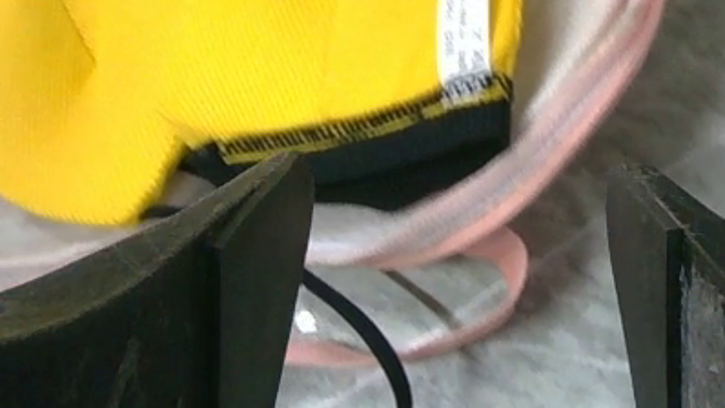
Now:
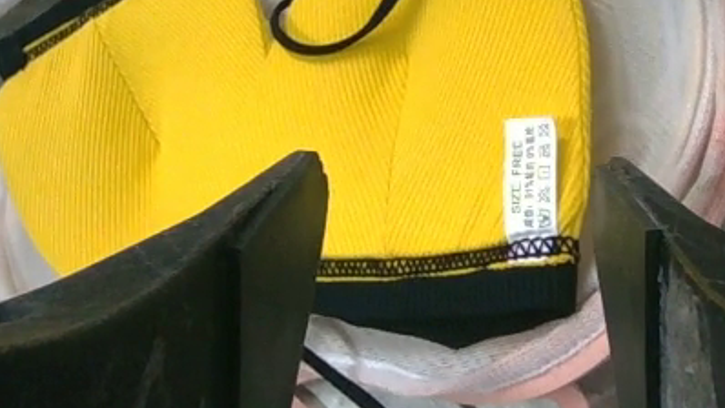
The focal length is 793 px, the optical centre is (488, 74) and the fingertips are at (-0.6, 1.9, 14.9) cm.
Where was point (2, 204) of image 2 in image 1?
out of view
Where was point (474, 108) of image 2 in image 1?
out of view
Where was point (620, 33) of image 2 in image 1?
out of view
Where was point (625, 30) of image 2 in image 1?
out of view
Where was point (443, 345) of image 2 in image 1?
[380, 210]
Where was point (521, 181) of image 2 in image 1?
[454, 26]
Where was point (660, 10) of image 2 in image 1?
out of view
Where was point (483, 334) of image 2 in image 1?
[420, 190]
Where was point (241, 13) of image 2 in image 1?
out of view
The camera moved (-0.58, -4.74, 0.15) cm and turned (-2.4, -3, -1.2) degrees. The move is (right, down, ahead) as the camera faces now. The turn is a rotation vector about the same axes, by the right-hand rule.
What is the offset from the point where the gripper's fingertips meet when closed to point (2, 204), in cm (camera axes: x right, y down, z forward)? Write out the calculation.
In image 1: out of view, so can't triangulate
Depth by eye ~ 31.9 cm
Right of the camera ~ -19.7 cm
Down from the camera ~ 5.3 cm
Offset = (right, down, depth) - fingertips = (-19.7, 5.3, 31.9) - (-0.6, 1.9, 14.9) = (-19.1, 3.4, 17.0) cm
Is that point where the fingertips would close? no
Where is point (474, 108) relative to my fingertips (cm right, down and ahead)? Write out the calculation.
In image 1: out of view, so can't triangulate
Depth by eye ~ 21.7 cm
Right of the camera = (x - centre x) * depth / focal length = (474 - 488) * 21.7 / 793 = -0.4 cm
Down from the camera = (y - centre y) * depth / focal length = (108 - 74) * 21.7 / 793 = 0.9 cm
Offset = (right, down, depth) - fingertips = (-0.4, 0.9, 21.7) - (-0.6, 1.9, 14.9) = (0.2, -1.0, 6.8) cm
Is that point where the fingertips would close? no
